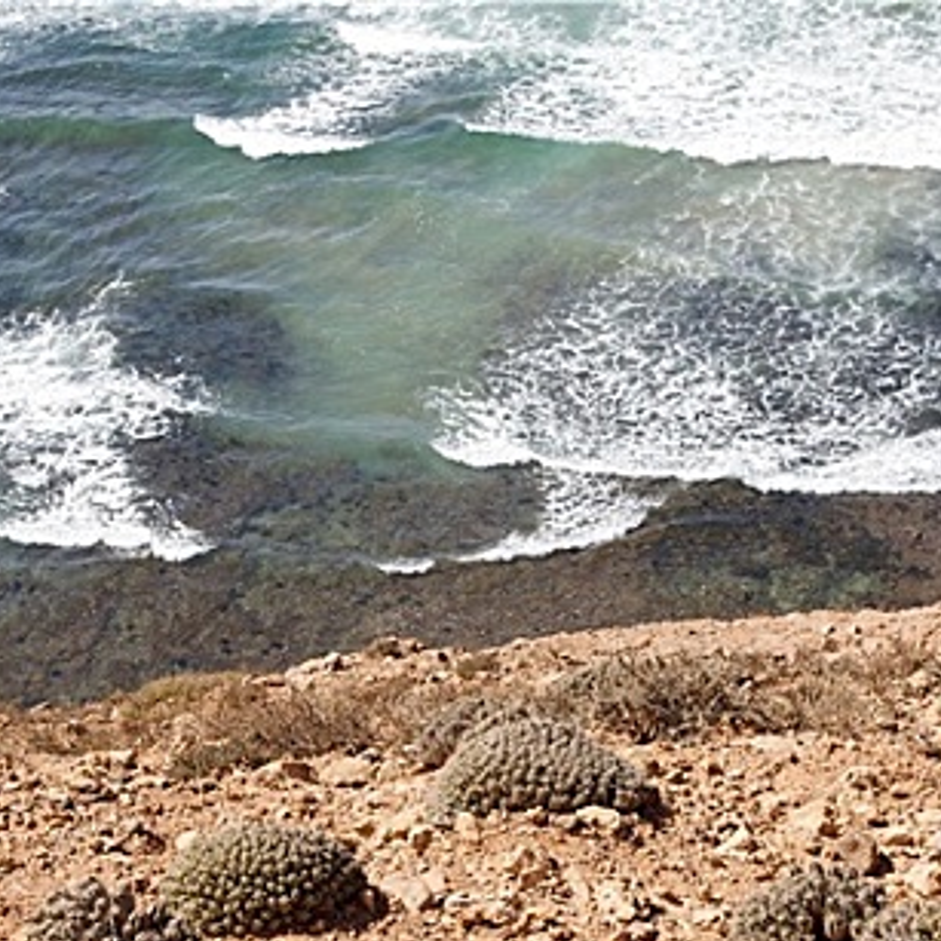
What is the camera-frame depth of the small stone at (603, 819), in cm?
836.7
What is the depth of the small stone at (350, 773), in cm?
987.5
